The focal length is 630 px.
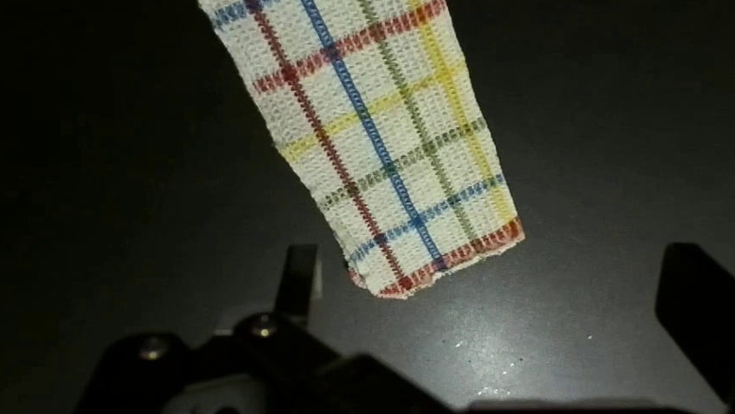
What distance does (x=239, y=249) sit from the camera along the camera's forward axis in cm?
42.3

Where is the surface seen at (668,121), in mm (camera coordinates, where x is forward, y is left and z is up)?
(441, -213, 60)

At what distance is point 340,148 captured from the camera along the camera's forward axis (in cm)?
40.2

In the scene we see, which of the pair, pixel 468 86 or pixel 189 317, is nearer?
pixel 468 86

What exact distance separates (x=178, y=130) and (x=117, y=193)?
5.7cm

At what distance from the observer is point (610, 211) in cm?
46.4

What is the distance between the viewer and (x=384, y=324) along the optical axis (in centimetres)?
47.1

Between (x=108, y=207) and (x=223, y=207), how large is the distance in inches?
2.73

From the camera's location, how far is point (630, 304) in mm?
508

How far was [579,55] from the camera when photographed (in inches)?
16.04

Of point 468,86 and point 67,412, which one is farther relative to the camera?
point 67,412

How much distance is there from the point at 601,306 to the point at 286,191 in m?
0.274

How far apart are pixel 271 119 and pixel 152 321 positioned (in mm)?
167

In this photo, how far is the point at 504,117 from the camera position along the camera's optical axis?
0.416 metres

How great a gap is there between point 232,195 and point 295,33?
0.111m

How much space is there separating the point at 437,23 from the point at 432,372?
0.274m

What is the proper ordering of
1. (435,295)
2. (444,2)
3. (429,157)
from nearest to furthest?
(444,2) → (429,157) → (435,295)

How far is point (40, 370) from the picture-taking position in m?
0.433

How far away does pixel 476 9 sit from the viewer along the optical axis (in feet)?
1.254

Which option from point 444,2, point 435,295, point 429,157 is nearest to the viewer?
point 444,2

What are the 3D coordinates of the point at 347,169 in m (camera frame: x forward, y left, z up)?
(0.410, 0.013, 0.024)

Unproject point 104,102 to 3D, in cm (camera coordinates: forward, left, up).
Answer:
(36.7, 15.3, 6.0)
